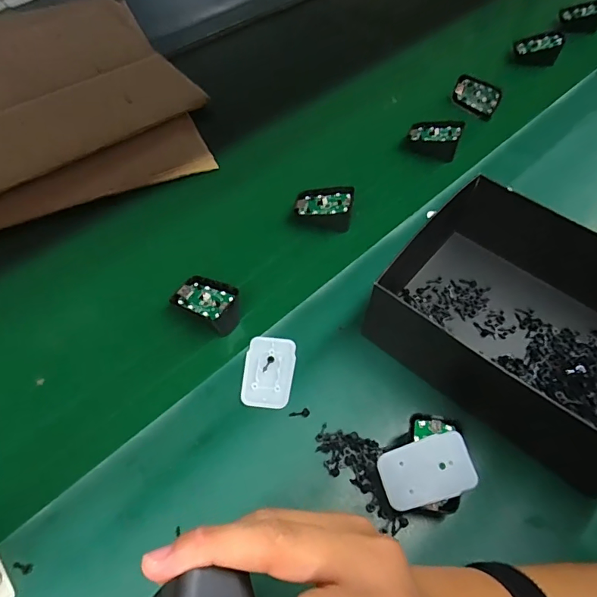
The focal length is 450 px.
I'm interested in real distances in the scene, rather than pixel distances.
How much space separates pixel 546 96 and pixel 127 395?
0.757 metres

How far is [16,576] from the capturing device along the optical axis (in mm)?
322

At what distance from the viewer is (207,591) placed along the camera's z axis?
6.79 inches

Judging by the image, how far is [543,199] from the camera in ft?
1.803

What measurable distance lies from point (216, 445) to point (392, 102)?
21.70 inches

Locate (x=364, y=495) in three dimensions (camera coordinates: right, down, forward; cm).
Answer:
(5.2, 15.7, 35.5)

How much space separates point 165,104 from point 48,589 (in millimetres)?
573

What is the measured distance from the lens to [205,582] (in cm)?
17.4

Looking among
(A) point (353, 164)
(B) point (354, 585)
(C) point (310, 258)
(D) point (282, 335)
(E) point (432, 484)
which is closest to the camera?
(B) point (354, 585)

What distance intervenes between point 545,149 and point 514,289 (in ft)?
0.795

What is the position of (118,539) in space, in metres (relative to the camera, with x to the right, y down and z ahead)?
(-0.135, 0.181, 0.335)

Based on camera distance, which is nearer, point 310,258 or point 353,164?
point 310,258

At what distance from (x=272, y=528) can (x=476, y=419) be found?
0.265 metres

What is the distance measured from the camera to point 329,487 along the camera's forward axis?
1.178ft

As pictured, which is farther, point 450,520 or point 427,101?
point 427,101

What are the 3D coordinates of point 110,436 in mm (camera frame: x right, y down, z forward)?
(-163, 120, 387)

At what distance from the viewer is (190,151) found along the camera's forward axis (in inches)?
22.92

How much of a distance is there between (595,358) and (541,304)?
7.0cm

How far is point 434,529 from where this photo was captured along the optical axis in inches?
13.49

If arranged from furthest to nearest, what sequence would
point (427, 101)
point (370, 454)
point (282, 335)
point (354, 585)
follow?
point (427, 101), point (282, 335), point (370, 454), point (354, 585)

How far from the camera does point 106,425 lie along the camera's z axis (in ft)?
1.292

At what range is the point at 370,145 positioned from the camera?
23.38 inches

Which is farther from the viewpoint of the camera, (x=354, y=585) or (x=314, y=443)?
(x=314, y=443)
